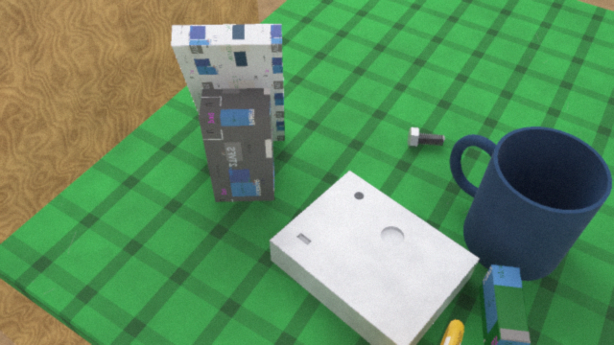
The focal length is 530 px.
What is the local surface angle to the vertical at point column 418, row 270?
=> Approximately 90 deg.
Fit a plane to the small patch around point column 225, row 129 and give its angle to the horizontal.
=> Approximately 90 deg.
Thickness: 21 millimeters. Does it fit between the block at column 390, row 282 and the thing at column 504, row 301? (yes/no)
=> No.
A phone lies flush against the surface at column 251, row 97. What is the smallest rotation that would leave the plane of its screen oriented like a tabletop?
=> Approximately 0 deg.
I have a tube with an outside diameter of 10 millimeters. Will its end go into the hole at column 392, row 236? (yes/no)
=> Yes.
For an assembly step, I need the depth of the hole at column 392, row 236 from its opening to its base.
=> Approximately 5 millimeters.
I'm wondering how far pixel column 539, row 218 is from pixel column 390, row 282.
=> Approximately 118 millimeters.
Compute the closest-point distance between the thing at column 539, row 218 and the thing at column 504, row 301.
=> Approximately 13 millimeters.
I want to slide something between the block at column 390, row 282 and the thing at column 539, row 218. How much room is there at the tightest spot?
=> Approximately 18 millimeters.
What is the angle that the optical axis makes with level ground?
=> Approximately 50 deg.
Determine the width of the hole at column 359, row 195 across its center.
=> Approximately 9 millimeters.
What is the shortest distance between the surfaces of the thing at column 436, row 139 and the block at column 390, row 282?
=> Approximately 83 millimeters.
